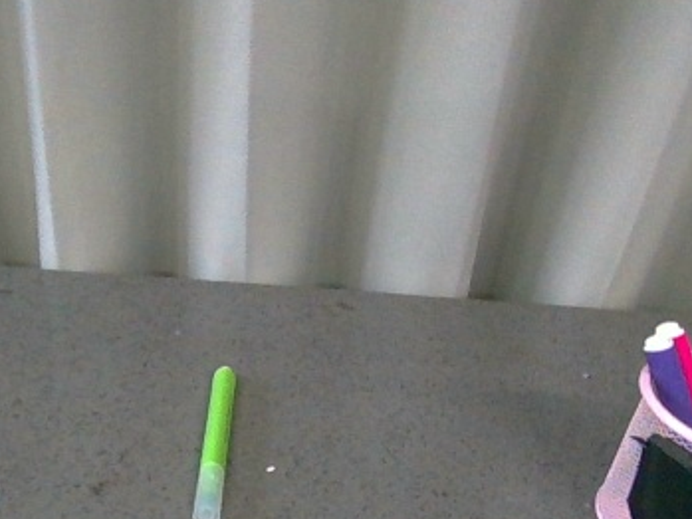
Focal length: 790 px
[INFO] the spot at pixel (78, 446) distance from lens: 478 mm.
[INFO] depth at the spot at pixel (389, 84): 625 mm.
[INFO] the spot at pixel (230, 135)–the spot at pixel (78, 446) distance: 266 mm.
